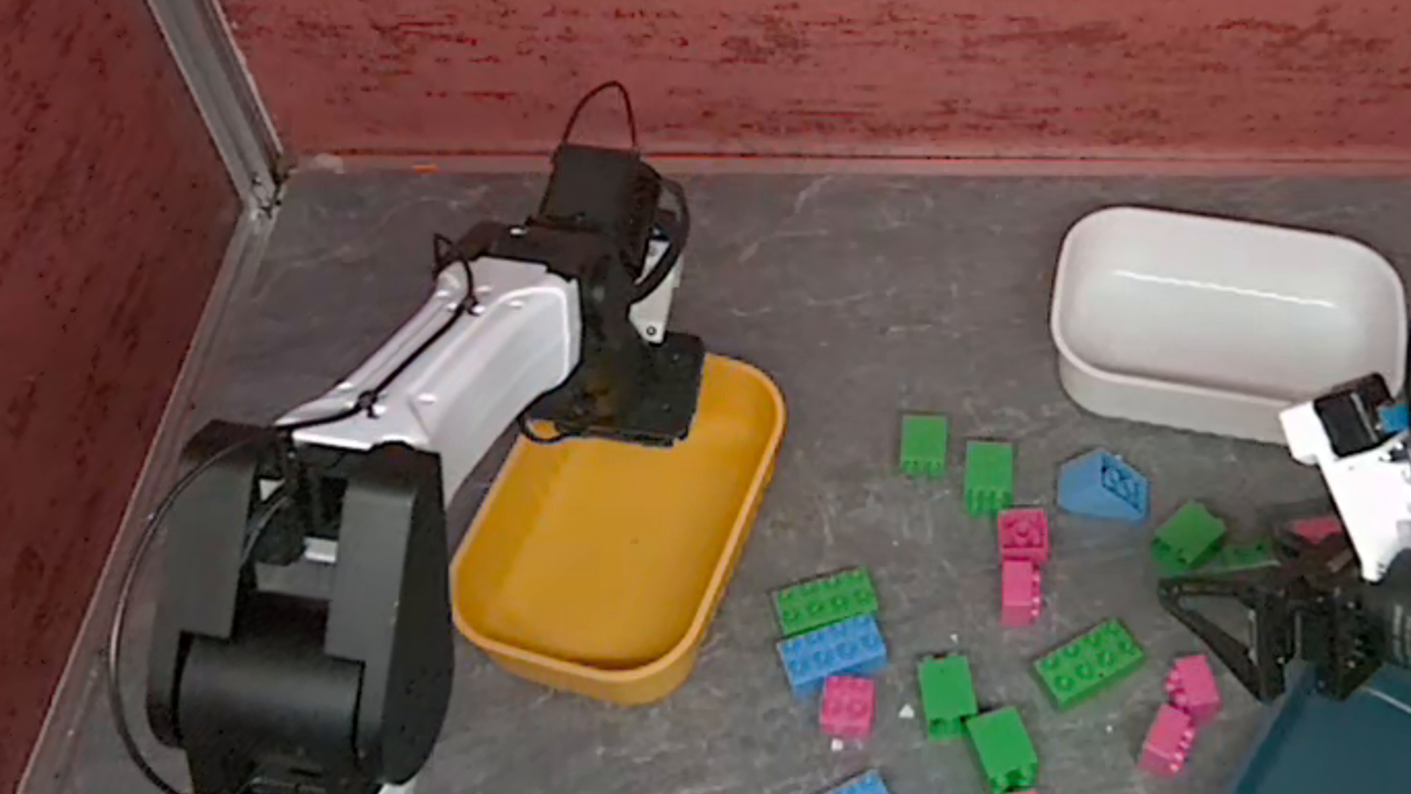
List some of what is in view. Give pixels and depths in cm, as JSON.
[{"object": "pink brick", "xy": [1023, 567], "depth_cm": 97.6}, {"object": "green brick", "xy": [945, 687], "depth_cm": 91.8}, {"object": "green brick", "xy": [1007, 764], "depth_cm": 88.8}, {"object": "green long brick", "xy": [1100, 652], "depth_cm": 94.6}]
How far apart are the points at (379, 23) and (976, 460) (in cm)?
58.9
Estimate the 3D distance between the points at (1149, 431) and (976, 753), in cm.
29.1
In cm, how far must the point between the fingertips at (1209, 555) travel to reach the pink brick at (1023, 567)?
19.2
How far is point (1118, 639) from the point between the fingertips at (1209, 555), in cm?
16.7
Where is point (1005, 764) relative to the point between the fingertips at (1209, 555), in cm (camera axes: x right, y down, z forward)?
-10.6, 13.7, 7.9
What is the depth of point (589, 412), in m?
0.896
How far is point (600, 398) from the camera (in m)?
0.864
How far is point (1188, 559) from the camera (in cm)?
98.1
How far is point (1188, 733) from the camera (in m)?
0.905
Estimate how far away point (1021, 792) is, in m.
0.886
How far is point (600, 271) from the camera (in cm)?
75.1
